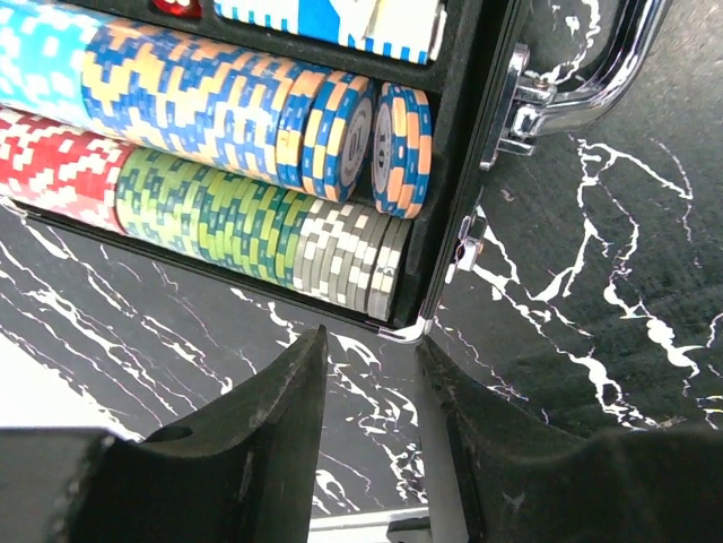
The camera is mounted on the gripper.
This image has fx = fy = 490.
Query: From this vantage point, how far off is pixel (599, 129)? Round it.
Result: About 0.16 metres
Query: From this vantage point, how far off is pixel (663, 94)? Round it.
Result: About 0.14 metres
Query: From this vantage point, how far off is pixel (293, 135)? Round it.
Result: About 0.14 metres
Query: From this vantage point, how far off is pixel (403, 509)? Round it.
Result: About 0.35 metres
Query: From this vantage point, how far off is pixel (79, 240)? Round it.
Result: About 0.28 metres
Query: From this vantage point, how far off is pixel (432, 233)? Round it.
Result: About 0.15 metres
